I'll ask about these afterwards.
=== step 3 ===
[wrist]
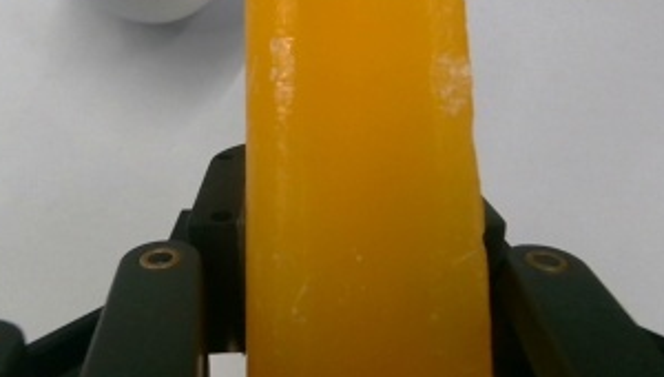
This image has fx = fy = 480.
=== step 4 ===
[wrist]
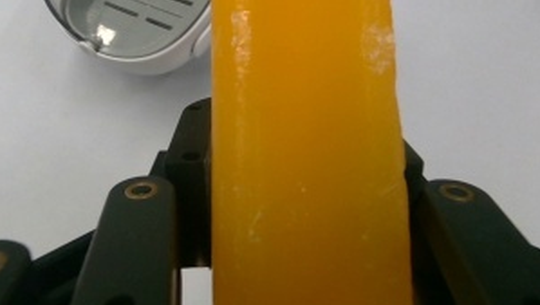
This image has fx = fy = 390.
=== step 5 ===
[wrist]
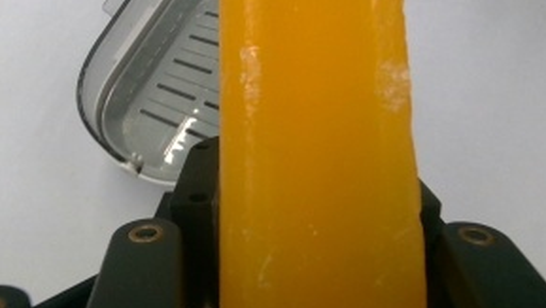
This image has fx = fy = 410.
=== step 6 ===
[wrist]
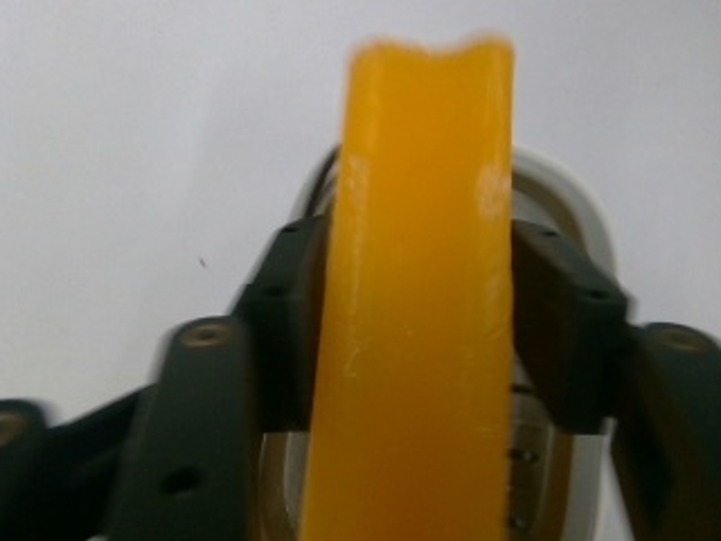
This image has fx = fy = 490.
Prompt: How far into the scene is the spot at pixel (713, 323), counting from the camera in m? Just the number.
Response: 0.166

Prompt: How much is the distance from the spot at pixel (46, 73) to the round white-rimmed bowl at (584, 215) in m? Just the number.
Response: 0.212

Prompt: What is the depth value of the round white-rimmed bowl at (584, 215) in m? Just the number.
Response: 0.175

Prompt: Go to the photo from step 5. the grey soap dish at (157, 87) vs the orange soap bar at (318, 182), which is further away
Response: grey soap dish

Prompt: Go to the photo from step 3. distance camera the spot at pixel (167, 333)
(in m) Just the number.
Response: 0.060

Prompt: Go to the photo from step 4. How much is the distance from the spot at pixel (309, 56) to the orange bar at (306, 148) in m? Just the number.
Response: 0.017

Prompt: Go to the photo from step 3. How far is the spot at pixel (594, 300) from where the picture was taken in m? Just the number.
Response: 0.070

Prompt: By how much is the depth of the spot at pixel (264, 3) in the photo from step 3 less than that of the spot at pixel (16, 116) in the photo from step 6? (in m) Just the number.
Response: 0.114

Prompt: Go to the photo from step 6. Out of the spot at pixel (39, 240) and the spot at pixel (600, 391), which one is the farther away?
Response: spot at pixel (39, 240)

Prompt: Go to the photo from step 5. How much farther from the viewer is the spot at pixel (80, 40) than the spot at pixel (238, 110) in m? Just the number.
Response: 0.181

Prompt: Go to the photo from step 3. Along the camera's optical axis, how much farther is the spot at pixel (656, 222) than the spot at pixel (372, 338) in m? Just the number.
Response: 0.158

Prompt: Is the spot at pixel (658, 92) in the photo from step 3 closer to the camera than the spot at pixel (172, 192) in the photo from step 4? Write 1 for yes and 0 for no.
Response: 0

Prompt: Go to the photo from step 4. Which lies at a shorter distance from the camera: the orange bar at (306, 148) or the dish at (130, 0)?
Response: orange bar

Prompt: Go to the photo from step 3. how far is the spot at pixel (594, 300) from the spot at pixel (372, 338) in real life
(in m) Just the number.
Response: 0.032

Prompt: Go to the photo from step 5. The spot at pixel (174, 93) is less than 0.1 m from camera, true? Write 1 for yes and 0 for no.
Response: 0

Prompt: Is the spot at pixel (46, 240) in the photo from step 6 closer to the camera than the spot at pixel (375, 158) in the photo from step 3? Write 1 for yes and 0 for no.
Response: 0

